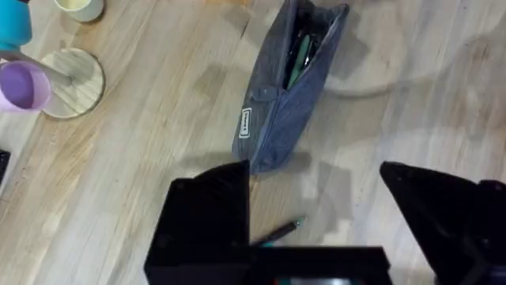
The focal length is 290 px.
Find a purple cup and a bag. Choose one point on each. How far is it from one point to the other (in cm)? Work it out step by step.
Purple cup: at (25, 85), depth ≈ 33.3 cm
Bag: at (278, 108), depth ≈ 31.7 cm
Offset in the image plane ≈ 29.3 cm
Depth offset = 33.3 - 31.7 = 1.6 cm
Distance = sqrt(offset in the image plane^2 + depth offset^2) = sqrt(29.3^2 + 1.6^2) = 29.3 cm
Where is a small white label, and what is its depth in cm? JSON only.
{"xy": [247, 111], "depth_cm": 34.4}
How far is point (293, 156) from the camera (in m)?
0.40
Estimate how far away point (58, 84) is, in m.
0.39
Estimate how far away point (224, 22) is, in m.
0.42
